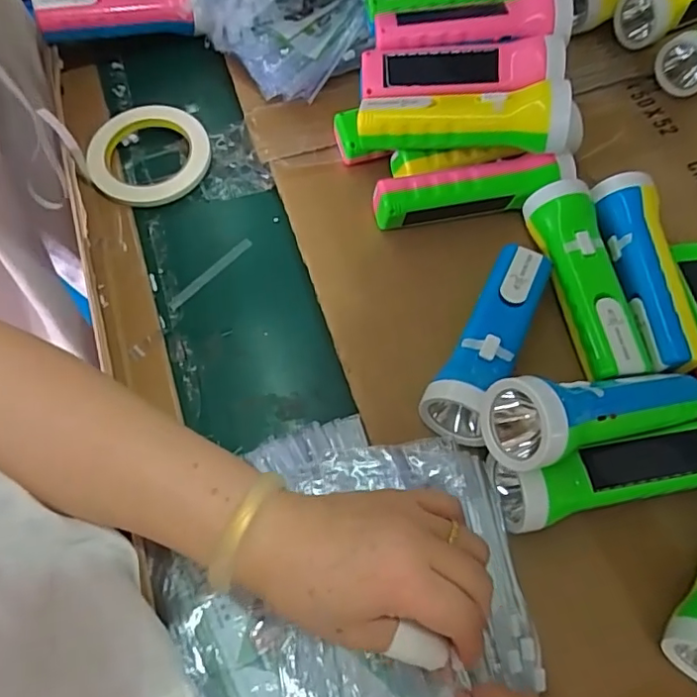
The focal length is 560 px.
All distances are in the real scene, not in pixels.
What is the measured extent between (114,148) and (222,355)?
10.03 inches

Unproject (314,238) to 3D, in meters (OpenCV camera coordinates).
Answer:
(-0.029, -0.094, 0.481)

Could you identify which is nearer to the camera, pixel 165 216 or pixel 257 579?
pixel 257 579

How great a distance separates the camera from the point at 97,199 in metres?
0.508

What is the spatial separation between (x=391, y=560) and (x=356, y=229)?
293 mm

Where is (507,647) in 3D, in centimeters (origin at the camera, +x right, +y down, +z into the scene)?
(8.7, 16.5, 31.1)

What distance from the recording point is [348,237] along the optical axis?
1.569ft

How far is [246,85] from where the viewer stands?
0.546 metres

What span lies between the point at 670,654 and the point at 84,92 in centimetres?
73.0

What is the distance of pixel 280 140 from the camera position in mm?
520

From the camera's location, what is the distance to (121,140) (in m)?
0.543

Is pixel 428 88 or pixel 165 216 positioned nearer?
pixel 428 88

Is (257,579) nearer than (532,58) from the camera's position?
Yes

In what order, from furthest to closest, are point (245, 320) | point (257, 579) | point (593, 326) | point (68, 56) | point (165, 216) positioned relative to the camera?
point (68, 56), point (165, 216), point (245, 320), point (593, 326), point (257, 579)

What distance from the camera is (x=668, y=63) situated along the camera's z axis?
531 mm

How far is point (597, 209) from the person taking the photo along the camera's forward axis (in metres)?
0.448

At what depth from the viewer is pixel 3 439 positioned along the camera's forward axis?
27.3cm

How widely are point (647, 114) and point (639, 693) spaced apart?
0.490 m

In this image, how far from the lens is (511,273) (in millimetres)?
422

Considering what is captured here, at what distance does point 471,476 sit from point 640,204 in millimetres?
263

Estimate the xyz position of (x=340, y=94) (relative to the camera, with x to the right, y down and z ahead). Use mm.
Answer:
(-8, -240, 534)

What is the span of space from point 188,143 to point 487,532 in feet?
1.418

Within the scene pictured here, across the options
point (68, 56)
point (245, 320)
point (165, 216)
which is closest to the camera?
point (245, 320)
